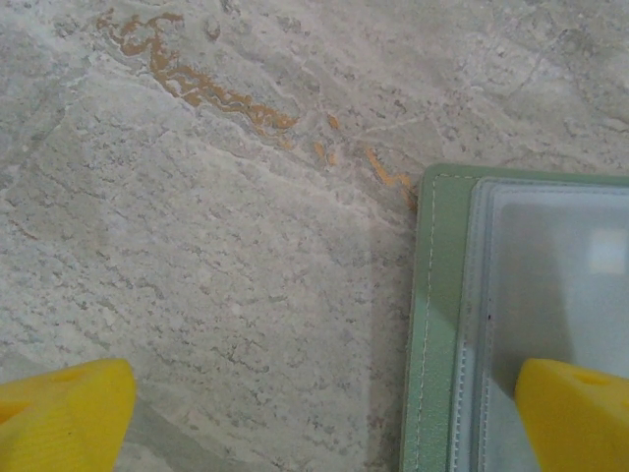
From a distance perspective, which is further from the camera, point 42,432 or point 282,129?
point 282,129

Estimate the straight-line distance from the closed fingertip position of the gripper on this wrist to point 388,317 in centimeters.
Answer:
2.5

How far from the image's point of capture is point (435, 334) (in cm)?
10.2

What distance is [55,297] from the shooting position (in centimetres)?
11.4

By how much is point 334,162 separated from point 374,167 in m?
0.011

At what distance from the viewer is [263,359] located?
10.7cm

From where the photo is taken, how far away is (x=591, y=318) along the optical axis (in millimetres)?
97

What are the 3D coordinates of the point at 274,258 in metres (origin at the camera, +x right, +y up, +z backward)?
(-0.013, -0.006, -0.109)

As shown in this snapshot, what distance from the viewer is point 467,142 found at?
4.22 inches

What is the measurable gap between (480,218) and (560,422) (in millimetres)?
49

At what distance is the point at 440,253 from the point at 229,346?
6.4cm

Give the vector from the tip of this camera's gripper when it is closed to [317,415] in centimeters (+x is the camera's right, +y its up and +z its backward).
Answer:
(-0.2, -1.4, -1.2)

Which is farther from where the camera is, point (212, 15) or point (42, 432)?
point (212, 15)

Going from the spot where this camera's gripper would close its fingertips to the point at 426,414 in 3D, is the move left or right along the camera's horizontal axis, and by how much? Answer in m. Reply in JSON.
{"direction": "right", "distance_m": 0.027}

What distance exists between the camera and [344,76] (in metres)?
0.112

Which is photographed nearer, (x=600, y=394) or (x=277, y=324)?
(x=600, y=394)

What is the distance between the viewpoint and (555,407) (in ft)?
0.259

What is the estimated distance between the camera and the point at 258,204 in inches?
4.36

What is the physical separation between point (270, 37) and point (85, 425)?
0.109 meters

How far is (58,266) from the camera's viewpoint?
11.4 centimetres

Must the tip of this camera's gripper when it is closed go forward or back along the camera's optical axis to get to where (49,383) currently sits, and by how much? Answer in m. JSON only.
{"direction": "back", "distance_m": 0.017}

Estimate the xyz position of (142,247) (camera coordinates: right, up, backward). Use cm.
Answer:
(-5.2, -0.3, -11.3)

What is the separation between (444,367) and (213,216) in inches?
3.00

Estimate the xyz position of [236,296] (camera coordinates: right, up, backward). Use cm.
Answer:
(-2.3, -1.7, -10.9)
